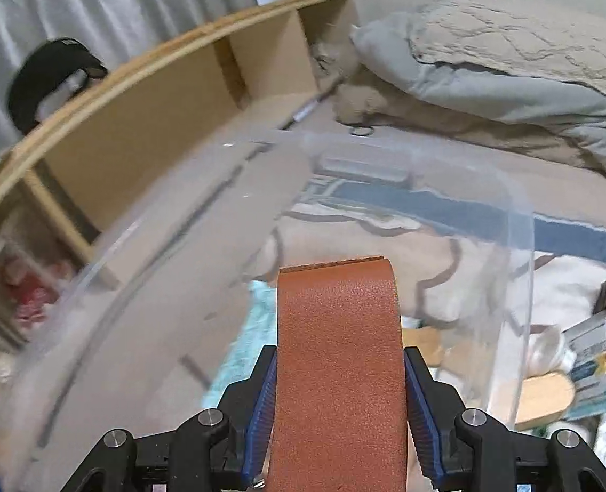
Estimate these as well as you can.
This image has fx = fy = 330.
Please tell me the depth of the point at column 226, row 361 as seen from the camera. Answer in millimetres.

276 millimetres

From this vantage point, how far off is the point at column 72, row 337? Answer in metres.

0.437 metres

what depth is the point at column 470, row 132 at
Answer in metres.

0.559 metres

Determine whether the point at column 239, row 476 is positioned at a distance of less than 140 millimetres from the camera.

yes

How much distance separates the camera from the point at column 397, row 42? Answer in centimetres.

53.6 centimetres

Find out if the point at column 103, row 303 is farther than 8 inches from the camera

yes

